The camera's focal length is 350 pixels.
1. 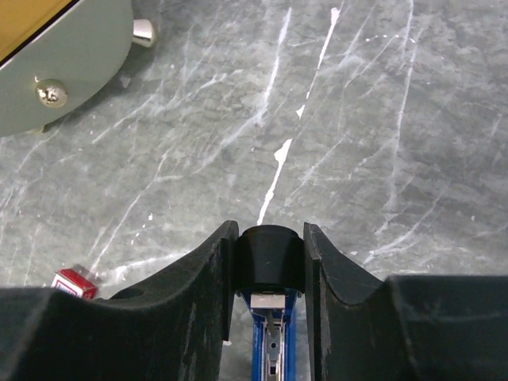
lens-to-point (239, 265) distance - 0.136 meters
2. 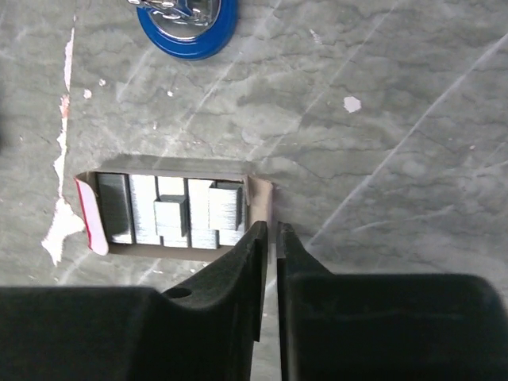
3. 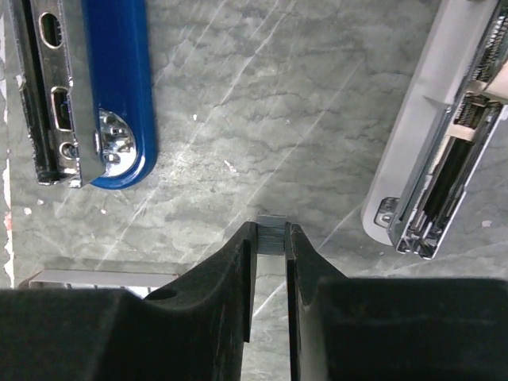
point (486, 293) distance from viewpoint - 0.031 meters
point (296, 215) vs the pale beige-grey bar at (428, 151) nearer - the pale beige-grey bar at (428, 151)
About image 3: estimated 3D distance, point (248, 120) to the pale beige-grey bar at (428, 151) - 0.069 meters
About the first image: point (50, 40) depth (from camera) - 0.260 meters
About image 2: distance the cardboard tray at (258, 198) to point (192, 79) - 0.058 meters
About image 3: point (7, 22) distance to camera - 0.136 meters
